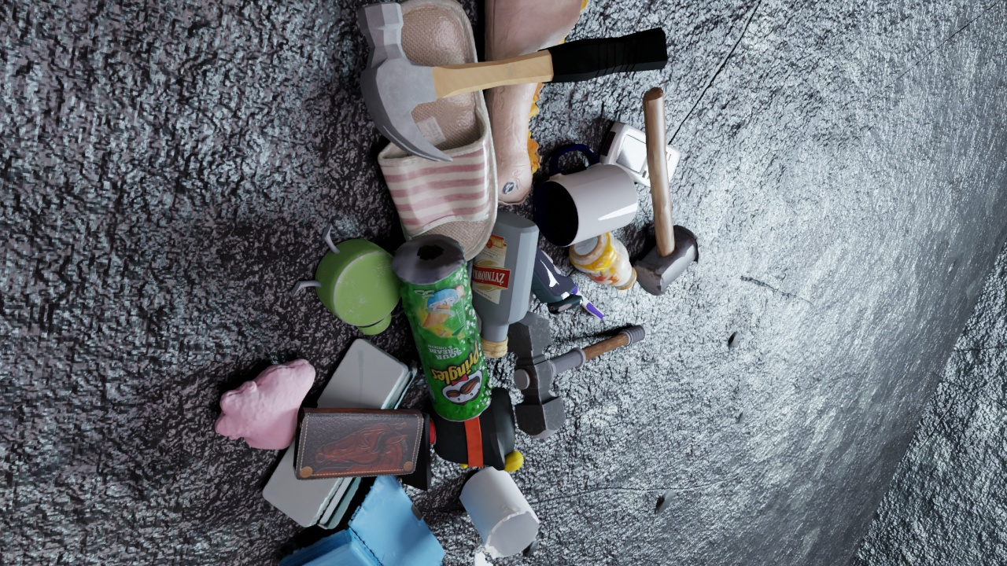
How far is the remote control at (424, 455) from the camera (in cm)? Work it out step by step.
Opposite edges: (428, 413), (404, 484)
Physical size parallel to the image plane ≈ 8.6 cm
Size in the image = √((428 − 404)² + (484 − 413)²) = 75 px
Focal length ≈ 720 px
Distance = focal length × physical size ÷ size in the image = 720 × 8.6 ÷ 75 = 82.6 cm
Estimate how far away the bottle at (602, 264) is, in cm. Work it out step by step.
Opposite edges: (569, 261), (630, 261)
Physical size parallel to the image plane ≈ 7.8 cm
Size in the image = 630 − 569 = 61 px
Distance = focal length × physical size ÷ size in the image = 720 × 7.8 ÷ 61 = 92.1 cm
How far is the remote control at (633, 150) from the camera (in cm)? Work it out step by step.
Opposite edges: (603, 138), (673, 174)
Physical size parallel to the image plane ≈ 10.1 cm
Size in the image = √((673 − 603)² + (174 − 138)²) = 79 px
Distance = focal length × physical size ÷ size in the image = 720 × 10.1 ÷ 79 = 92.1 cm
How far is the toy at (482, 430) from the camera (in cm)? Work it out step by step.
Opposite edges: (431, 422), (514, 422)
Physical size parallel to the image plane ≈ 9.9 cm
Size in the image = 514 − 431 = 83 px
Distance = focal length × physical size ÷ size in the image = 720 × 9.9 ÷ 83 = 85.9 cm
